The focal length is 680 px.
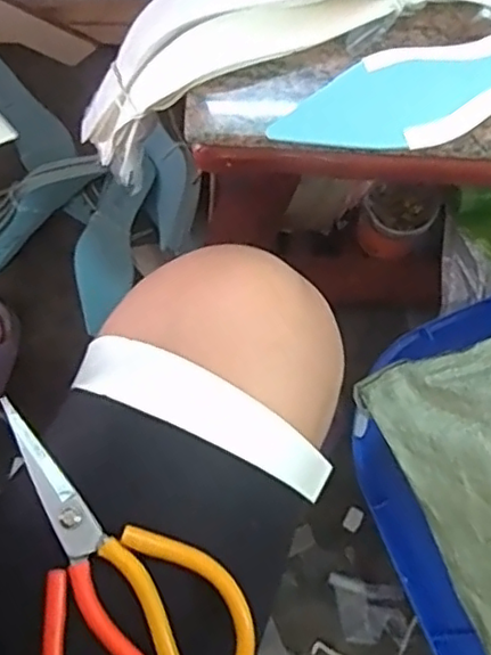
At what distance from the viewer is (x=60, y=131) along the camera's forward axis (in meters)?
0.91

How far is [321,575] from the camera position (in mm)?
838

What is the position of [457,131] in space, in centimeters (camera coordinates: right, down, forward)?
(14.3, -13.5, 45.0)

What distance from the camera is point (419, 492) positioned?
1.749 ft

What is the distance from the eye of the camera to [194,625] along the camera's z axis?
0.41m

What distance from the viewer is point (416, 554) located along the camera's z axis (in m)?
0.61

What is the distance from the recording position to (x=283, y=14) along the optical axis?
1.492ft

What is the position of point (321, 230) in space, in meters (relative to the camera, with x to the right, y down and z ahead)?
(0.094, -0.125, 0.836)

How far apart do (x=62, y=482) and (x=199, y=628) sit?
11.8 cm

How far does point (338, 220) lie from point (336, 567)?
41.0 centimetres

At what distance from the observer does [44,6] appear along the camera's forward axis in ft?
2.52

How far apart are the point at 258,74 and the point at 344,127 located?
7.4cm

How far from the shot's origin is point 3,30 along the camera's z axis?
77.9 centimetres

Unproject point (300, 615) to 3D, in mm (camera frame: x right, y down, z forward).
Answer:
(63, 329, 836)

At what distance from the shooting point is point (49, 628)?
0.38m
